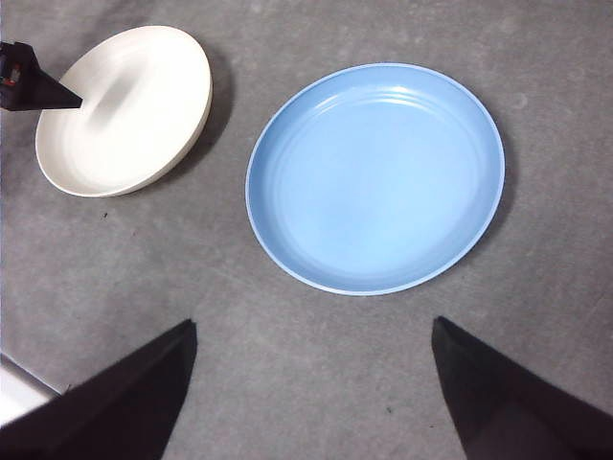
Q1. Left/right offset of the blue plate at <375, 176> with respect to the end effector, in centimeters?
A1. 5.1 cm right

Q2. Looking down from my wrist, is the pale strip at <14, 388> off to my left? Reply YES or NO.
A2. YES

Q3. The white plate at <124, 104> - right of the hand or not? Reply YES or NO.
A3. NO

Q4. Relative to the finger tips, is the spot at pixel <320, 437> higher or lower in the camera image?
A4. lower

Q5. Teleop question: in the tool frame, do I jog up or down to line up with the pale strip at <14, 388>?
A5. down

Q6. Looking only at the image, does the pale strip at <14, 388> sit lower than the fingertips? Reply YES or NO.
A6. YES

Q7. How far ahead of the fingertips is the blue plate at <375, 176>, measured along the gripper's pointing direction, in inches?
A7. 9.6 in

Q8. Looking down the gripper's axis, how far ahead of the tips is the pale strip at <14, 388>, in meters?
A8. 0.197 m

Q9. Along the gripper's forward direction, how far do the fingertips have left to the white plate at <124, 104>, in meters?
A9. 0.374 m

